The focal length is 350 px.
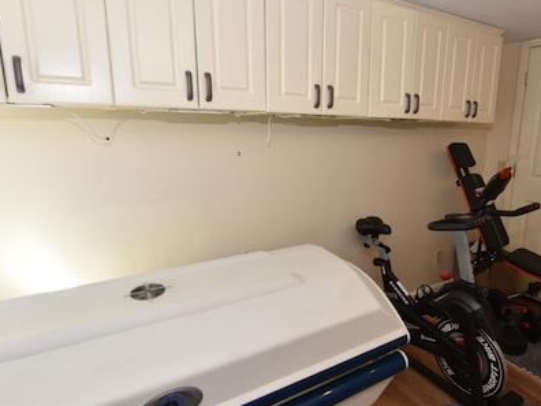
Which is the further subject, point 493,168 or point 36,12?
point 493,168

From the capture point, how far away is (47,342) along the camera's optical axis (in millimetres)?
1075

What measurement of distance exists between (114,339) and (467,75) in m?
2.51

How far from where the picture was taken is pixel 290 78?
67.1 inches

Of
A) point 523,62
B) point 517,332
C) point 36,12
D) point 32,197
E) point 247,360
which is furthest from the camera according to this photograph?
point 523,62

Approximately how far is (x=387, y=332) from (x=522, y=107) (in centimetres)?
253

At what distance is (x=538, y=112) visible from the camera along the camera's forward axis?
2.56 meters

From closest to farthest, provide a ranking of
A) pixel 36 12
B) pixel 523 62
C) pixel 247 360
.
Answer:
pixel 247 360 < pixel 36 12 < pixel 523 62

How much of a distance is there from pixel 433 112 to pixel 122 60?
180 centimetres

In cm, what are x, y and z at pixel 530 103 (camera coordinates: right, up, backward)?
(214, 82, -261)

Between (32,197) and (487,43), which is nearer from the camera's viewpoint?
(32,197)

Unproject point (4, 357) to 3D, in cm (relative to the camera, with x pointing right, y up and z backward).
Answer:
(-71, -42, -103)

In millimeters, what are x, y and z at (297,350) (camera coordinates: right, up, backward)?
(94, -477, -1109)

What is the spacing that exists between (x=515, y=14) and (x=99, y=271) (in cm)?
284

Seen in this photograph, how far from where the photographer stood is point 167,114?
70.0 inches

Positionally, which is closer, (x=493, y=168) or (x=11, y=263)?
(x=11, y=263)

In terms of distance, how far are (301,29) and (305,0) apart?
0.45ft

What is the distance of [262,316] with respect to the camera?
1.18 metres

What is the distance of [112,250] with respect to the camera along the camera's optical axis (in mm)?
1751

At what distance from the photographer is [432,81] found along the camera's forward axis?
2114mm

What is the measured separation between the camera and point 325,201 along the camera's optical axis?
2231mm

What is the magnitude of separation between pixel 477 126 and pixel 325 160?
5.32 feet

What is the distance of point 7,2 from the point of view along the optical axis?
1.25m
